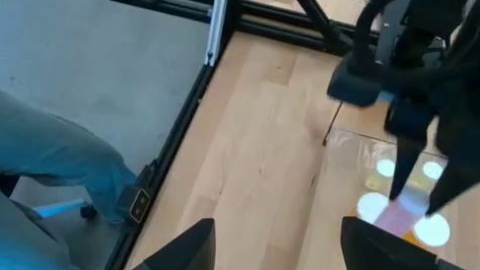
Left or right of the gripper: the small pink bottle?
(1) left (2) right
(2) right
how far away is the small pink bottle from the camera in this shot
(1) 123.6 cm (2) 26.1 cm (3) 56.8 cm
(2) 26.1 cm
